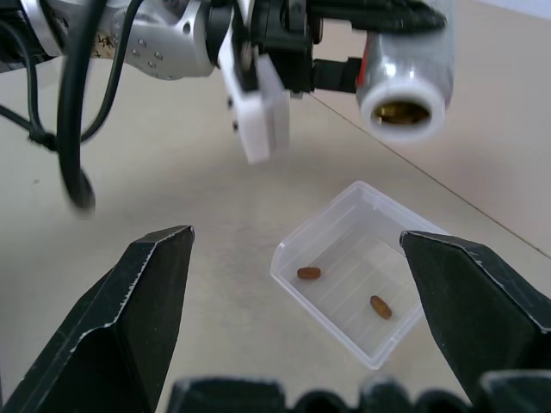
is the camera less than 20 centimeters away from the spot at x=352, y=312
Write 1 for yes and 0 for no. 0
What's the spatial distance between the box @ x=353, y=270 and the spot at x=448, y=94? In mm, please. 171 millimeters
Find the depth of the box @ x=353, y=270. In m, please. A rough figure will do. 0.29 meters
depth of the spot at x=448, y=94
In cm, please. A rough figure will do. 16 centimeters
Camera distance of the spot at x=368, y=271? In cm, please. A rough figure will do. 29 centimeters
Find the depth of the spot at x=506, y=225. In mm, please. 303 millimeters
